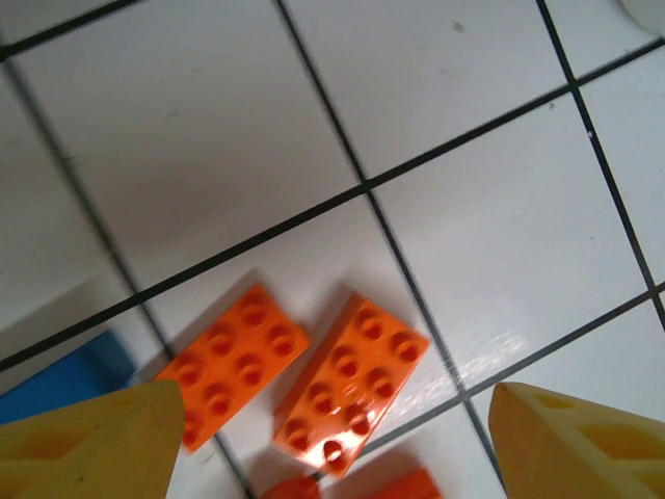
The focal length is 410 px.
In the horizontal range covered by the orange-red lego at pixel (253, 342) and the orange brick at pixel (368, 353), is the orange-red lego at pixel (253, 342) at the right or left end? left
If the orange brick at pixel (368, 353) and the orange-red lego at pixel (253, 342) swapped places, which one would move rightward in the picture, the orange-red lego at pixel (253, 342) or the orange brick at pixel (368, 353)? the orange-red lego
